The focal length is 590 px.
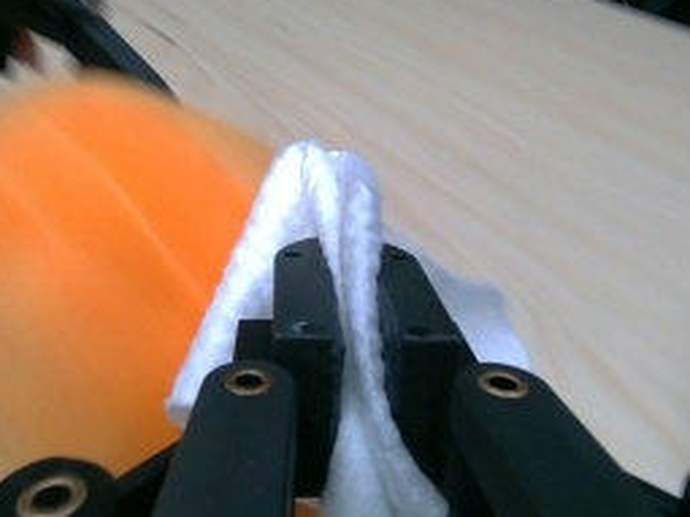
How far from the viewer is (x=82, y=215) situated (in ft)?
0.373

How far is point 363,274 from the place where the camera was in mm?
98

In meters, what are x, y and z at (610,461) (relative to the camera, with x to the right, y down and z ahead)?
(0.025, 0.019, 0.059)

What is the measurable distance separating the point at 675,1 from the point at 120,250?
1871mm

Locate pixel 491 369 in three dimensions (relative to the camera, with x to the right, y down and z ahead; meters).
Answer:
(0.017, 0.013, 0.073)

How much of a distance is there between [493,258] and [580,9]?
1.085ft

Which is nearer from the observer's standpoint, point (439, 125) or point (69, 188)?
point (69, 188)

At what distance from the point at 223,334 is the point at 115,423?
0.027 m

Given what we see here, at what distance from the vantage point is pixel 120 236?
0.364ft

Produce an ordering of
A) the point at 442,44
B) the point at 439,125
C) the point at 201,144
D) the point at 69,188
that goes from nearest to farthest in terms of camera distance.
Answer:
the point at 69,188
the point at 201,144
the point at 439,125
the point at 442,44

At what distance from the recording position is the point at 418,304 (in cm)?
8.6

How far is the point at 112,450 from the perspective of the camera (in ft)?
0.327

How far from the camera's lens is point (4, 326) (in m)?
0.121

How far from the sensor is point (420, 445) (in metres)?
0.081

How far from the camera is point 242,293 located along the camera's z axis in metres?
0.099

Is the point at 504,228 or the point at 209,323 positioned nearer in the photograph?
the point at 209,323

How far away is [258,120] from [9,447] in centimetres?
26.0
